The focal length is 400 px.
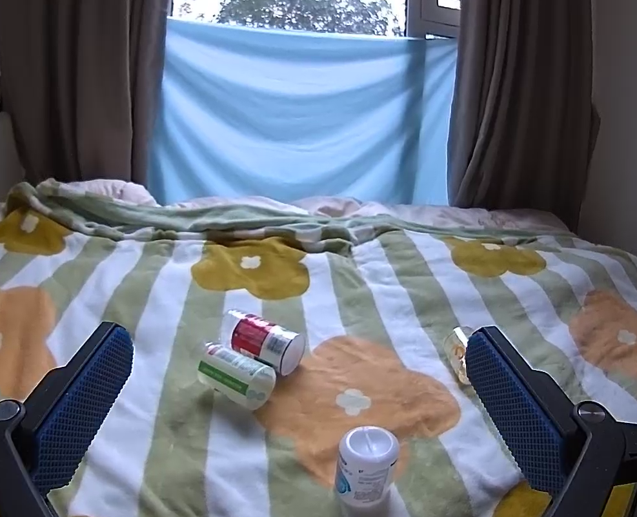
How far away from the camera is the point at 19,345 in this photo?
45.5cm

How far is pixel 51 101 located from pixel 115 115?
257mm

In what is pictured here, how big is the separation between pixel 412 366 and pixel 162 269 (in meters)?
0.50

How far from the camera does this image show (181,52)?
3.689 ft

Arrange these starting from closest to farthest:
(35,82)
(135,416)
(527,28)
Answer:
(135,416)
(35,82)
(527,28)

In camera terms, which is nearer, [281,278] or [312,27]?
[281,278]

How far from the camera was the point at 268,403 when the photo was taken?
492mm

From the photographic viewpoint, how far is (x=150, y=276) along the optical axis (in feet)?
2.35

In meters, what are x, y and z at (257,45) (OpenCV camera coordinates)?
(-0.196, -0.698, 1.165)

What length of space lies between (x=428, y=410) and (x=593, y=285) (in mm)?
530

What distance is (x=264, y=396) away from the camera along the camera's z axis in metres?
0.49

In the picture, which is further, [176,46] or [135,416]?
[176,46]

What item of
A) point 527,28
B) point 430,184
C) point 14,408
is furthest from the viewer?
point 430,184

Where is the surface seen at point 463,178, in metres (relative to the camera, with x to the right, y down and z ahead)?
(0.502, -0.268, 1.294)

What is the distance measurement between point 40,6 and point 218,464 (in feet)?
4.28

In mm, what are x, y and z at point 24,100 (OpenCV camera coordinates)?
(-921, -470, 919)

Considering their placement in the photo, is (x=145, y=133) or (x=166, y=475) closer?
(x=166, y=475)

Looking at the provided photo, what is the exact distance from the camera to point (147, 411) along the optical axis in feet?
1.46

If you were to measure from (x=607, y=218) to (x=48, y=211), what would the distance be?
1.72m

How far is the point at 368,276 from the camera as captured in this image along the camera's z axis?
0.82m

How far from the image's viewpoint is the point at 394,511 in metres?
0.34

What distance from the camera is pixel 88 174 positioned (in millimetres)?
1039

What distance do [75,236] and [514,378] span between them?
0.91 m
